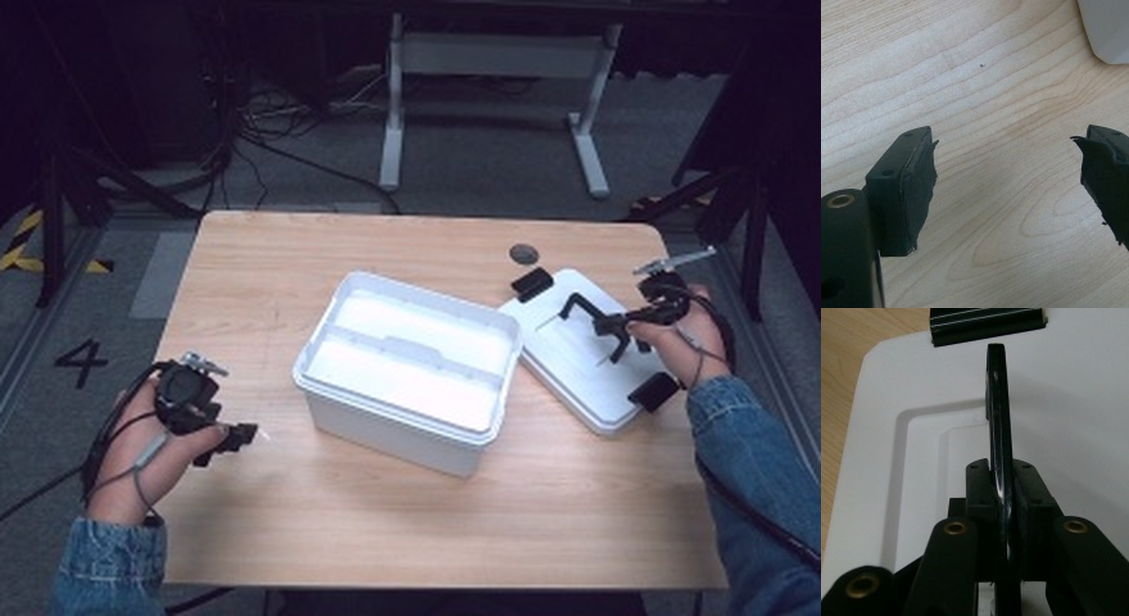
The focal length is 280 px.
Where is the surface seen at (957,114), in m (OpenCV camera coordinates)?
(-0.010, -0.022, 0.161)

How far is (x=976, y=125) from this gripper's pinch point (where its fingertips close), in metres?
0.06

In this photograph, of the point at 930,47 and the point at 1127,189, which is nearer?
the point at 1127,189

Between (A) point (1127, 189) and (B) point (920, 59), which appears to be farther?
(B) point (920, 59)

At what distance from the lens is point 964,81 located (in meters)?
0.16

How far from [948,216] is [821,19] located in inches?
5.27

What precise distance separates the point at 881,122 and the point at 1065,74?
112 mm

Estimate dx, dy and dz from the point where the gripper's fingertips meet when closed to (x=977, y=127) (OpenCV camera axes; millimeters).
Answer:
(-9, -11, 54)

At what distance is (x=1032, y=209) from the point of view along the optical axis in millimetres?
158

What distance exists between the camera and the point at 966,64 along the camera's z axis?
0.540ft

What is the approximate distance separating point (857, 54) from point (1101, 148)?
0.14m

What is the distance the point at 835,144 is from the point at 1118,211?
0.14 metres

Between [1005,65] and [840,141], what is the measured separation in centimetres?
10.3

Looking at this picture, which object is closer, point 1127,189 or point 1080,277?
point 1127,189

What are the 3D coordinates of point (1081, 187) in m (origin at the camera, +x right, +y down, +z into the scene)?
(0.063, 0.020, 0.161)

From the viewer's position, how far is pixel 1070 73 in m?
0.17

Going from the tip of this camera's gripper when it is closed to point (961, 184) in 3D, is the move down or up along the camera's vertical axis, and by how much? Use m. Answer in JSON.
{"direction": "down", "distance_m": 0.022}

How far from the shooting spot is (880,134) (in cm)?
15.8

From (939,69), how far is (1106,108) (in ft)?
0.34

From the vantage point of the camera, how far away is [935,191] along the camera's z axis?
0.16m

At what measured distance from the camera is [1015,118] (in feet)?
0.53

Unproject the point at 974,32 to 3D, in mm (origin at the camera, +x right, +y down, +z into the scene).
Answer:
(0, -73, 167)

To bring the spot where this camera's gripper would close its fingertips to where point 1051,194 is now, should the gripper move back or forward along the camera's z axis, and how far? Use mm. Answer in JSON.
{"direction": "forward", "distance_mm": 52}

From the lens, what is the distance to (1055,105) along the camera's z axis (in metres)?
0.16

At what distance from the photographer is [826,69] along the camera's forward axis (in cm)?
16.1
